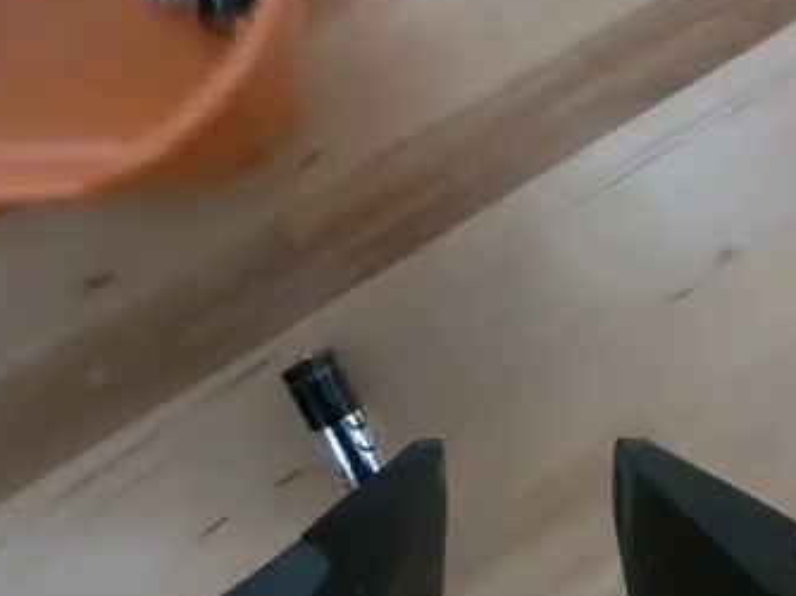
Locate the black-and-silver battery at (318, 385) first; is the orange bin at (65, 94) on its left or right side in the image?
left
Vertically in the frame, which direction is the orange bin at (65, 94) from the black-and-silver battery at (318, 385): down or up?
up
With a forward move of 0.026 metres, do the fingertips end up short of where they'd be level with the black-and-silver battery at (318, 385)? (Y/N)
Y
